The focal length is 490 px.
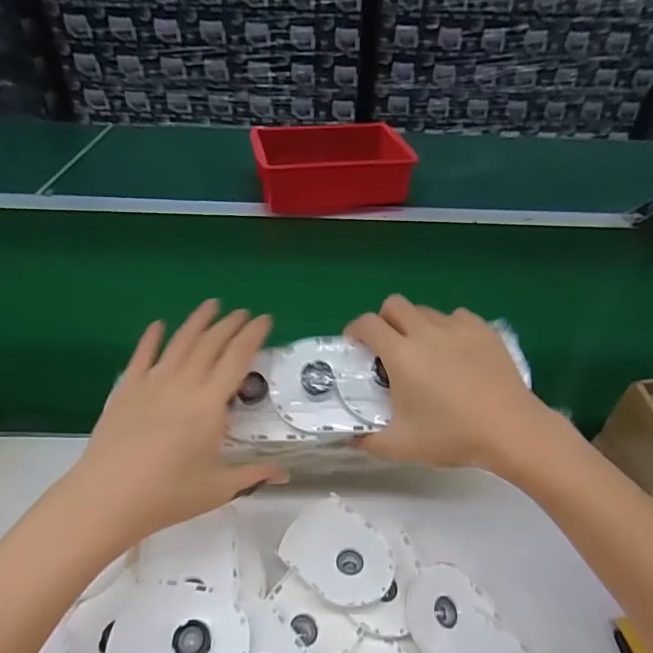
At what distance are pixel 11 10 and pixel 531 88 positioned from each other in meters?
2.115

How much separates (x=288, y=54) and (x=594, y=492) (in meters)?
2.086

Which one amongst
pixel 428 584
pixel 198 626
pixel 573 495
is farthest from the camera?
pixel 428 584

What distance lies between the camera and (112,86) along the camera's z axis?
6.795 ft

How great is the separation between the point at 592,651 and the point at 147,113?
2369 mm

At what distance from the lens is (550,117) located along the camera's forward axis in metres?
2.136

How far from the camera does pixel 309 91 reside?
2.031 meters

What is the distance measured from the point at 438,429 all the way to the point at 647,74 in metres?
2.492

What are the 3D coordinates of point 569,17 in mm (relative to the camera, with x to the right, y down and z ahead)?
(939, -1193, 1874)

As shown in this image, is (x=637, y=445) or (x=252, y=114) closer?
(x=637, y=445)

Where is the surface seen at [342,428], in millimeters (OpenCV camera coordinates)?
(9, 60, 283)

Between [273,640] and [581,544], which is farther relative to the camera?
[273,640]

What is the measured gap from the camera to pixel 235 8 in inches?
72.68

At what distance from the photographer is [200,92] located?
2.064 meters

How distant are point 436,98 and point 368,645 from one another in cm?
218.3

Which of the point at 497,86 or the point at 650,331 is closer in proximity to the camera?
the point at 650,331

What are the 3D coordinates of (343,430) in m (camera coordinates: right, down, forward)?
(0.010, 0.061, 0.283)

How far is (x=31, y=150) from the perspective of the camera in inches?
80.79

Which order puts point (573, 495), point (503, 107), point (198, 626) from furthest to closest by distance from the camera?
1. point (503, 107)
2. point (198, 626)
3. point (573, 495)

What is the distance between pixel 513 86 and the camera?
6.742 ft

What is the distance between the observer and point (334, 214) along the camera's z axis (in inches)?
31.05

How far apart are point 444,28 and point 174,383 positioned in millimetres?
2108

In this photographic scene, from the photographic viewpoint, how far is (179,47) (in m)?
1.950
